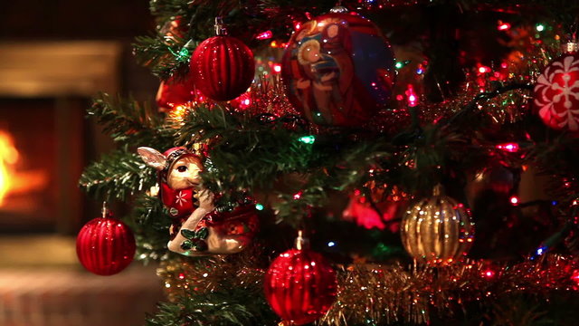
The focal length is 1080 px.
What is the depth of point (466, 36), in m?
1.173
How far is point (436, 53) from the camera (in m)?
1.143
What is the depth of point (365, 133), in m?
0.956
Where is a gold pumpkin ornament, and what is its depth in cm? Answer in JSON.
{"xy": [437, 229], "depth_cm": 90.7}
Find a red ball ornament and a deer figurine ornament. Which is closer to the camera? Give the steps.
Red ball ornament: at (338, 70), depth ≈ 90.0 cm
Deer figurine ornament: at (196, 207), depth ≈ 101.8 cm
Compare the depths: 90.0 < 101.8
Answer: red ball ornament
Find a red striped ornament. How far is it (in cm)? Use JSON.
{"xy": [222, 68], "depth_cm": 96.5}
